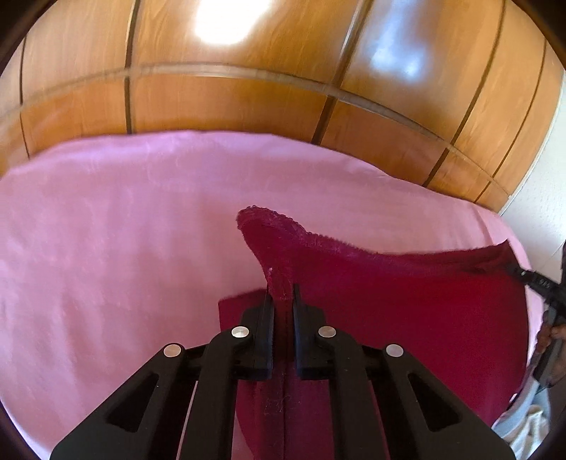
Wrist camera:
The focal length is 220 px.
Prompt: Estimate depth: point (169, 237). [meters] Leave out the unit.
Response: 0.182

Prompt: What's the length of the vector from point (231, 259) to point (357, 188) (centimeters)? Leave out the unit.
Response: 24.4

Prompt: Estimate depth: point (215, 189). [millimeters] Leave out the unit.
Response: 239

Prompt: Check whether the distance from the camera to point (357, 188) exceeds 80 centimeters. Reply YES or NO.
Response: NO.

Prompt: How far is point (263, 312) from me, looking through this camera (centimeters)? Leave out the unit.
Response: 9.1

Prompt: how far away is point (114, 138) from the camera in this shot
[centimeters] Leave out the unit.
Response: 27.4

